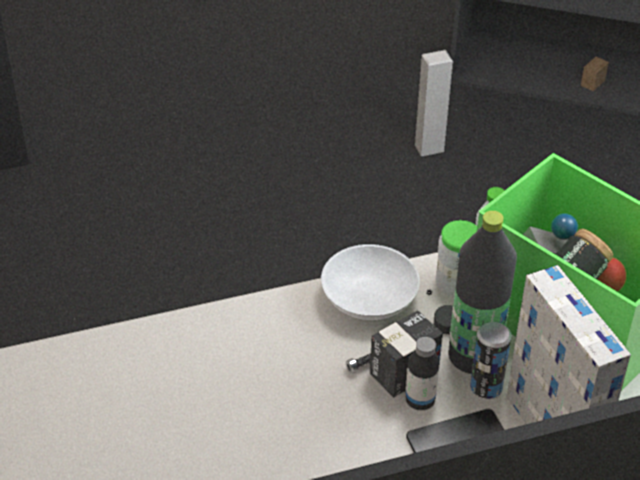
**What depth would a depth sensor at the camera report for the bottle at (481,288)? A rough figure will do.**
203 centimetres

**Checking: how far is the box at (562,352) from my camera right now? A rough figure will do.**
191 centimetres

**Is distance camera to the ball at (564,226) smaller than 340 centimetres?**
Yes

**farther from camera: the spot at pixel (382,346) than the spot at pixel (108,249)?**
No

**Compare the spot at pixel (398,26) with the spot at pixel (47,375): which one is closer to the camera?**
The spot at pixel (47,375)

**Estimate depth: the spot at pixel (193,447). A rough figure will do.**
206 centimetres

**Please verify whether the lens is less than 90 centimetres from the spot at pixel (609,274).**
No

